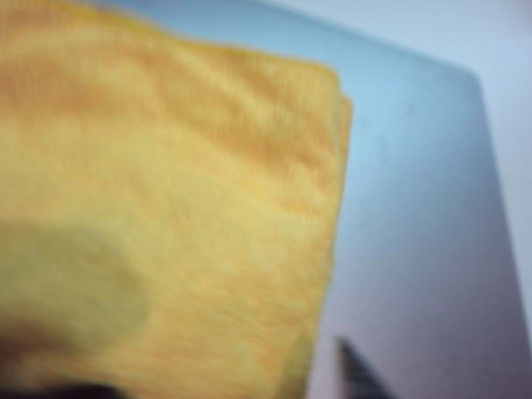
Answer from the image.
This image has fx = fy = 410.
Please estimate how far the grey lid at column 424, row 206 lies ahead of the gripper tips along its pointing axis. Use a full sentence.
Only counting the approach direction, the grey lid at column 424, row 206 is forward of the fingertip plane by 0.103 m.

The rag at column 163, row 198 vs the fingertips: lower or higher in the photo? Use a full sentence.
The rag at column 163, row 198 is higher in the photo.

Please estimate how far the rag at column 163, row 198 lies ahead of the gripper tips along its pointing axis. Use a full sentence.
Only counting the approach direction, the rag at column 163, row 198 is forward of the fingertip plane by 0.046 m.

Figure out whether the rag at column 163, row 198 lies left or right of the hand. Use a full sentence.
Measured against the claw, the rag at column 163, row 198 lies left.

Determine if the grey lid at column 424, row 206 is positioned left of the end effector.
no

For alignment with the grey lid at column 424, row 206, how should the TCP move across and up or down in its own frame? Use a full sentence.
The alignment correction needed for the grey lid at column 424, row 206 in the gripper frame is 0.078 m to the right and 0.023 m down.

